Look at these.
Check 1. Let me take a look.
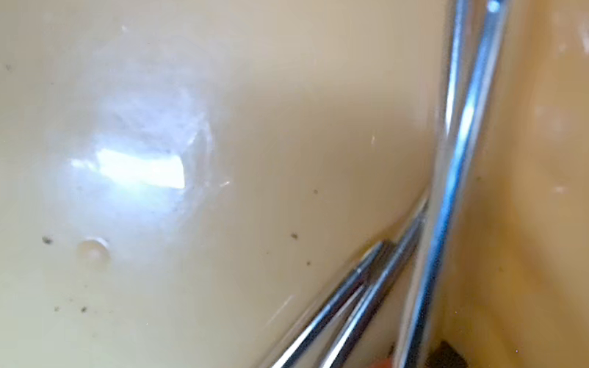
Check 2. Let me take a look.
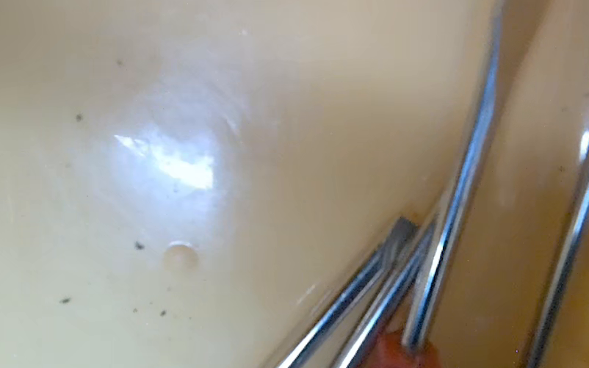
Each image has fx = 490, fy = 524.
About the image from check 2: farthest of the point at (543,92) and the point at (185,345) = point at (185,345)
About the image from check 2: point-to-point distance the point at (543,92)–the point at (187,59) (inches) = 2.4
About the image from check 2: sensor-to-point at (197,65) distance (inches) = 3.3
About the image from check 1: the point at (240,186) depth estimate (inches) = 3.7
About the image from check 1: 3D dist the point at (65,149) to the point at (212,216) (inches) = 1.1
